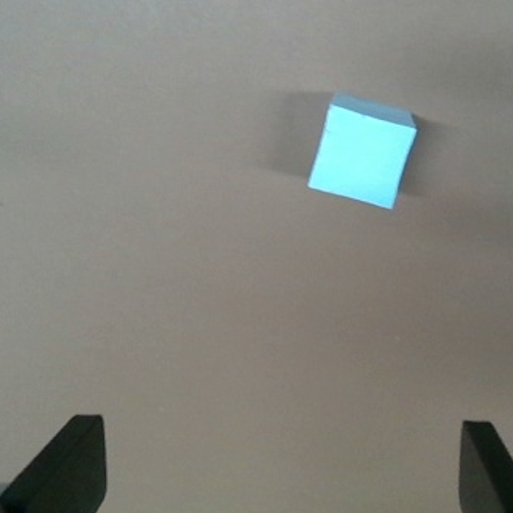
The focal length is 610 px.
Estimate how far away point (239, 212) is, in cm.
49.3
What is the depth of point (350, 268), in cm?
50.3
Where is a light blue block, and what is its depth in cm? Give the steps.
Location: (367, 141)
Edge pixels: (321, 139), (406, 162)
Span in pixels = √((406 - 321)² + (162 - 139)²) = 88 px
True span ≈ 5.9 cm
Distance = focal length × true span / span in pixels = 610 × 5.9 / 88 = 40.9 cm
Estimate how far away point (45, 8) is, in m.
0.45
